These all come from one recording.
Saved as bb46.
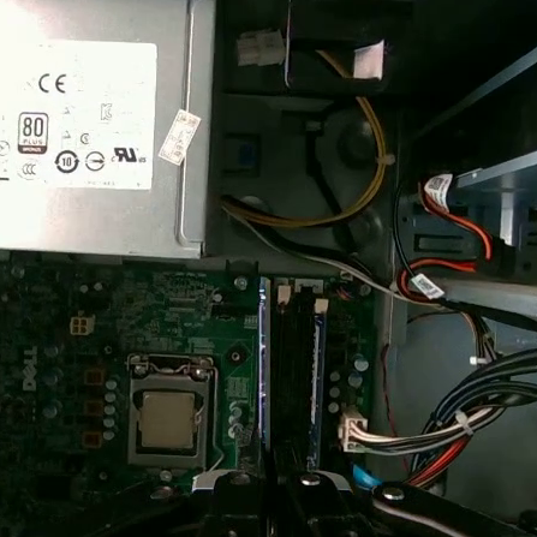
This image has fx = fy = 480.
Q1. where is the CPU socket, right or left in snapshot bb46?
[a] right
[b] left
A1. b

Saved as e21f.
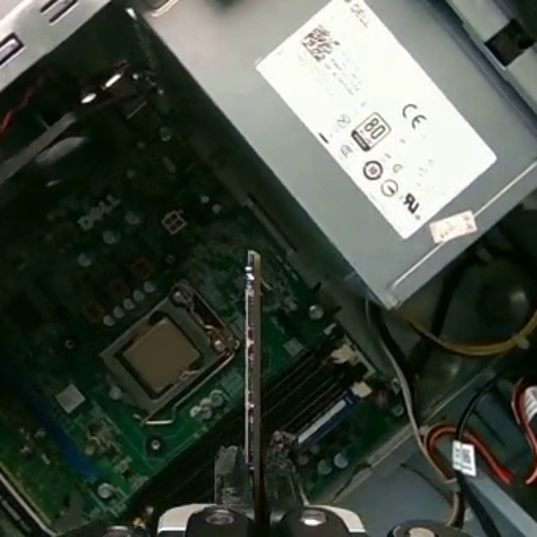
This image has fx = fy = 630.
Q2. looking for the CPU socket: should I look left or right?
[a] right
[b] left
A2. b

